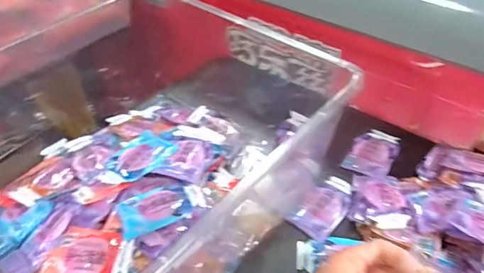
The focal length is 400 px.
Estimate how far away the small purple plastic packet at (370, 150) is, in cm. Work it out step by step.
Edges: (353, 139), (397, 155)
True span ≈ 5.4 cm
Span in pixels = √((397 − 353)² + (155 − 139)²) = 47 px
Distance = focal length × true span / span in pixels = 400 × 5.4 / 47 = 46.0 cm
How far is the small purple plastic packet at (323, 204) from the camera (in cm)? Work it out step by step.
Edges: (346, 181), (304, 233)
True span ≈ 6.9 cm
Span in pixels = √((346 − 304)² + (233 − 181)²) = 67 px
Distance = focal length × true span / span in pixels = 400 × 6.9 / 67 = 41.2 cm
